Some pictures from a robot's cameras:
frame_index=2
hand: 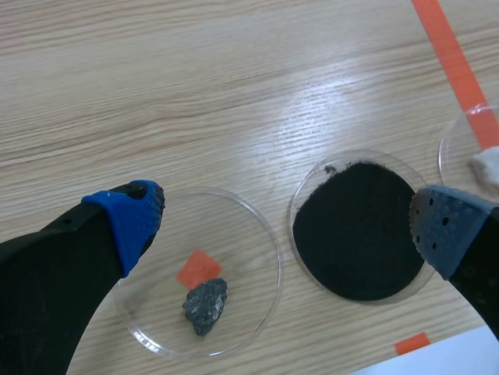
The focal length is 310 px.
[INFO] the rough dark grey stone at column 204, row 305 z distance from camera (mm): 170
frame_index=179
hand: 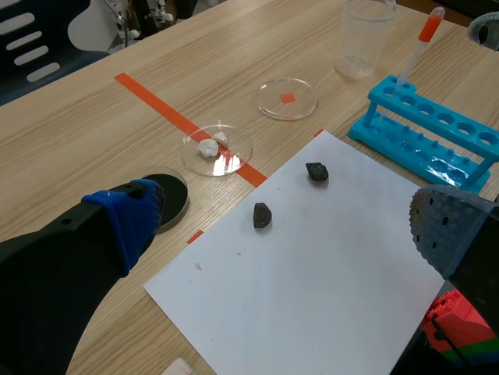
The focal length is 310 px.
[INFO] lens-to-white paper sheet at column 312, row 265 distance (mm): 310
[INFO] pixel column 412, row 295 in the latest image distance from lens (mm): 293
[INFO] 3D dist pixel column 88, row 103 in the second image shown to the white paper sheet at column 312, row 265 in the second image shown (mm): 400
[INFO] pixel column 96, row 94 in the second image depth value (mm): 469
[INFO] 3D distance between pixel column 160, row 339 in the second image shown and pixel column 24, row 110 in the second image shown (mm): 401
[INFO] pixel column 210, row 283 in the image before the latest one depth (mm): 175
